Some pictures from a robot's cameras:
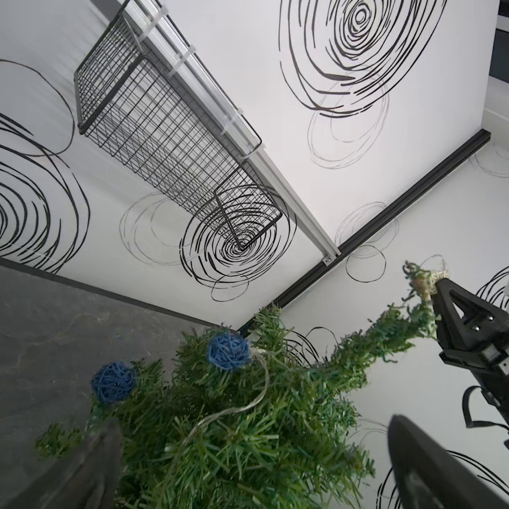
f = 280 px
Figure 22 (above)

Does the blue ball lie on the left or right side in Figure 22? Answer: left
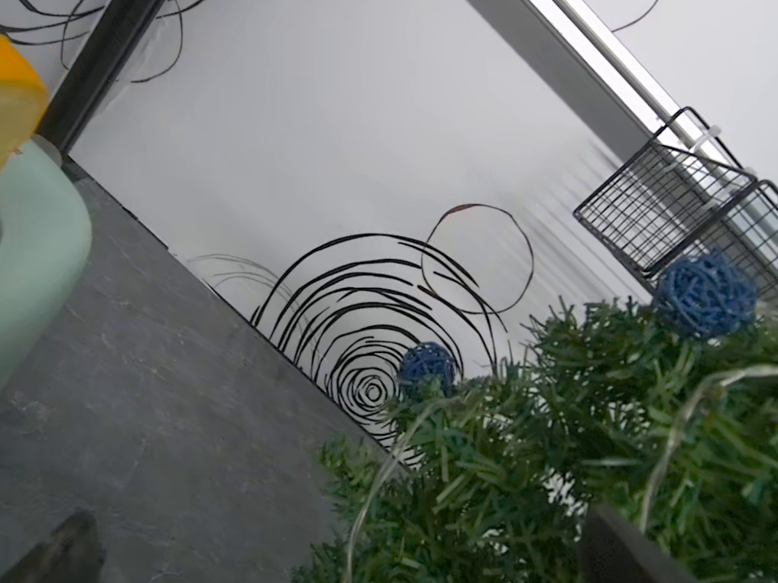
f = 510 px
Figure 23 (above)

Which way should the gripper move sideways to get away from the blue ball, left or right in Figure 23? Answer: left
